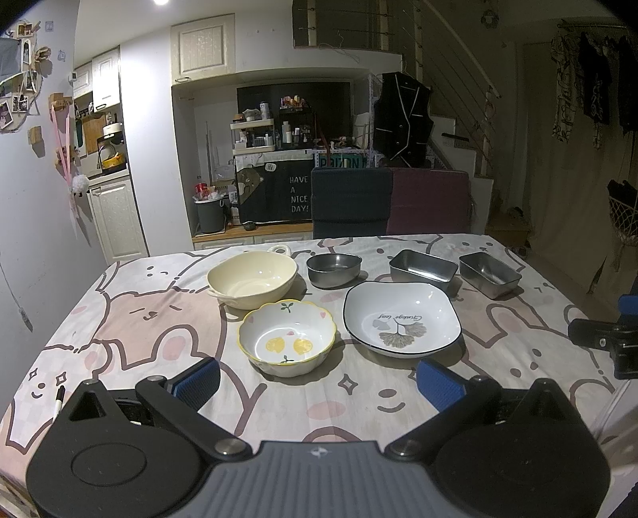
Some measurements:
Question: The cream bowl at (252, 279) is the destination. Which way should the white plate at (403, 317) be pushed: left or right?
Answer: Left.

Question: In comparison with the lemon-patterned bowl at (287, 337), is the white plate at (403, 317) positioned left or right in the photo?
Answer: Right.

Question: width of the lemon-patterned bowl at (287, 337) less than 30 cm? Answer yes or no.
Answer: Yes.

